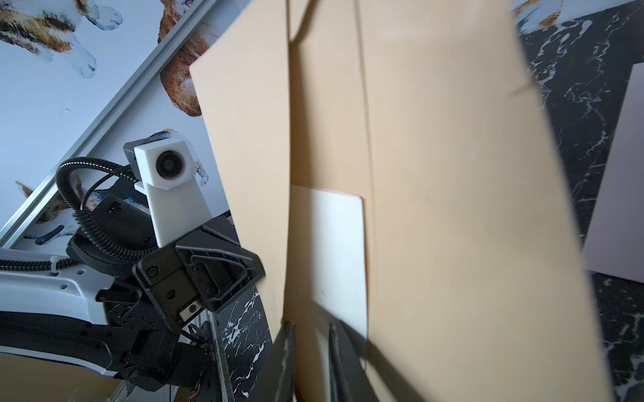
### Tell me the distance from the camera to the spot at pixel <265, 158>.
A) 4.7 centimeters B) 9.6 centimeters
B) 9.6 centimeters

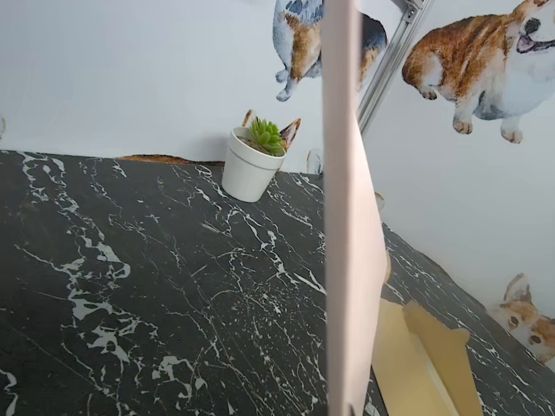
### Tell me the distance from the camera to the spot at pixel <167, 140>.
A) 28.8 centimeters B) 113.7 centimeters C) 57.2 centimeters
C) 57.2 centimeters

